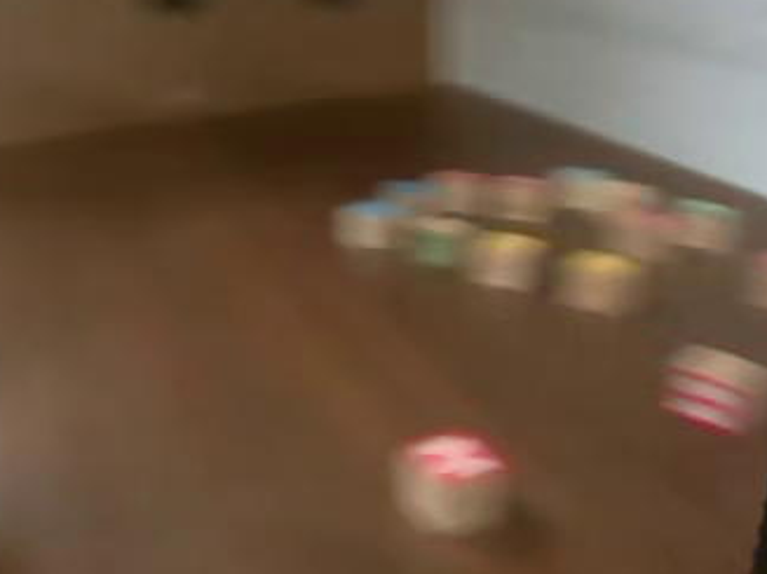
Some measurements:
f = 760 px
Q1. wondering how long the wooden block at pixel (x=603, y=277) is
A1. Approximately 0.061 m.

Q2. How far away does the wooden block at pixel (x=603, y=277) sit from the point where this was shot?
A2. Approximately 0.521 m.

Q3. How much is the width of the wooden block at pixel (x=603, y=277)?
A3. Approximately 0.041 m.

